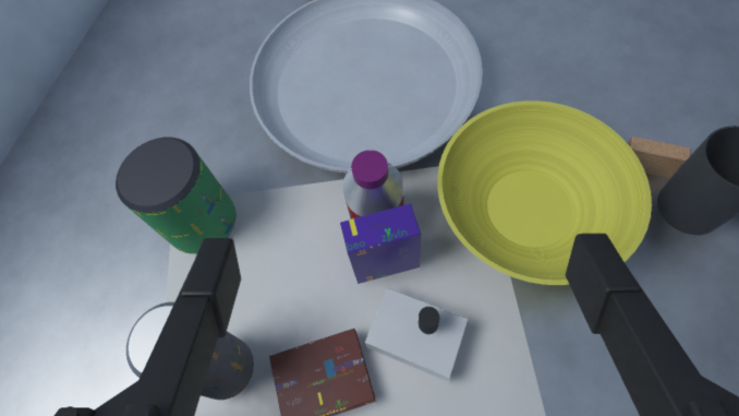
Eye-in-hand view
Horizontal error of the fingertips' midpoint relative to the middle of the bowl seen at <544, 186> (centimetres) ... 19.9
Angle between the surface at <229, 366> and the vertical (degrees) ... 0
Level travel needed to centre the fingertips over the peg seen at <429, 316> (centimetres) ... 4.5
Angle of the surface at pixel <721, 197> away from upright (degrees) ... 0
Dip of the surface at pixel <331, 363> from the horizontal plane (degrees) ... 0
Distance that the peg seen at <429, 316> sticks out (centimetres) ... 2.7
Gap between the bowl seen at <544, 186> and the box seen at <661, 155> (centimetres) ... 2.1
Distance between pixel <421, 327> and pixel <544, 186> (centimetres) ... 19.7
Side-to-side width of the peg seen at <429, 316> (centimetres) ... 1.7
